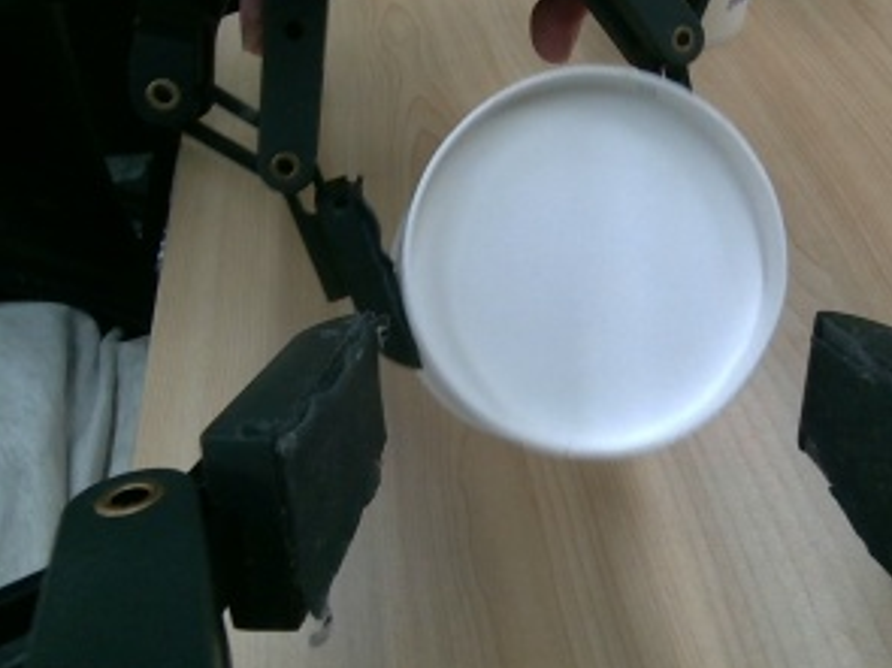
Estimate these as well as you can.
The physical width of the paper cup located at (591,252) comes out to 3.1 inches.
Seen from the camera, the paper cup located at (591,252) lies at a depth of 5.3 inches.
